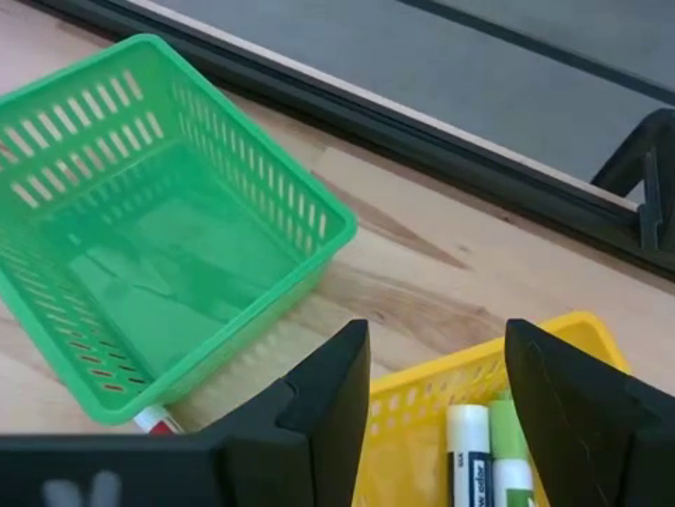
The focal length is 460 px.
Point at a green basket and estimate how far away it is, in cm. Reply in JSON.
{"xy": [149, 231], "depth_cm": 23.5}
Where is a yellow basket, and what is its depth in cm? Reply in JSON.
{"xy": [402, 479], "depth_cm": 19.3}
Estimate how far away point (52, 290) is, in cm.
18.9
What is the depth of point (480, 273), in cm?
24.7
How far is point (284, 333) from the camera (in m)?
0.220
